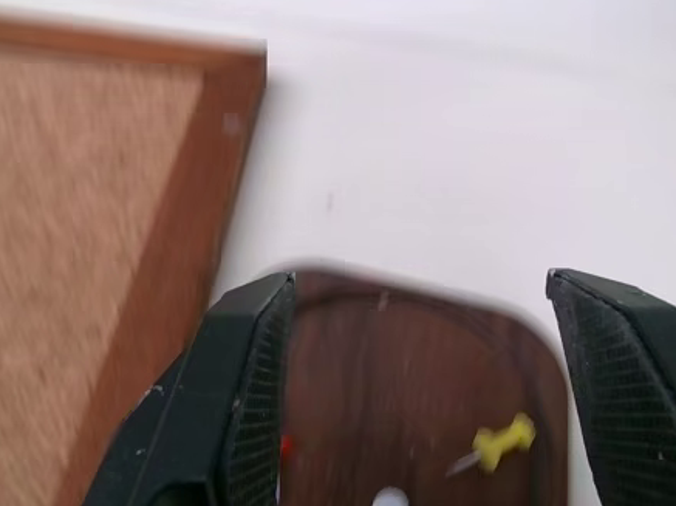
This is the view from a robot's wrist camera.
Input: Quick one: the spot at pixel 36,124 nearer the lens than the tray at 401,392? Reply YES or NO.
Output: NO.
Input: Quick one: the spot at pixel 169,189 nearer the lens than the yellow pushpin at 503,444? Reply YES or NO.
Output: NO.
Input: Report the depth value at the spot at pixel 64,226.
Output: 17.8 cm.
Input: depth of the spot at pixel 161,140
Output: 20.2 cm.
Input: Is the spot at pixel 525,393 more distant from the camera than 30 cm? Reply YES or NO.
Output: NO.
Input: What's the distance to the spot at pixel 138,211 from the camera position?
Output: 18.4 cm.
